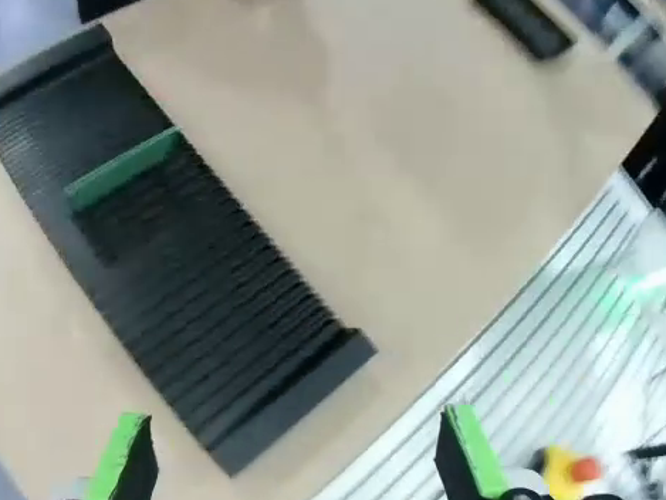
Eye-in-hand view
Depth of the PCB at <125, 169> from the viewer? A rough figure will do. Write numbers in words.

forty-five centimetres

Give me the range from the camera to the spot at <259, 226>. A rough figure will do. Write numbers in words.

fifty-one centimetres

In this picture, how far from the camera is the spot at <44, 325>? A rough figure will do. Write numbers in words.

forty-three centimetres

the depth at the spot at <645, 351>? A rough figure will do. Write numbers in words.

eighty-one centimetres

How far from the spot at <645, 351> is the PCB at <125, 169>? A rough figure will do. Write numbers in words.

eighty-nine centimetres

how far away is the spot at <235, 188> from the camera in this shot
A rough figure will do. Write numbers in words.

fifty-four centimetres

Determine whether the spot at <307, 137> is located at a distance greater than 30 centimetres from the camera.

yes

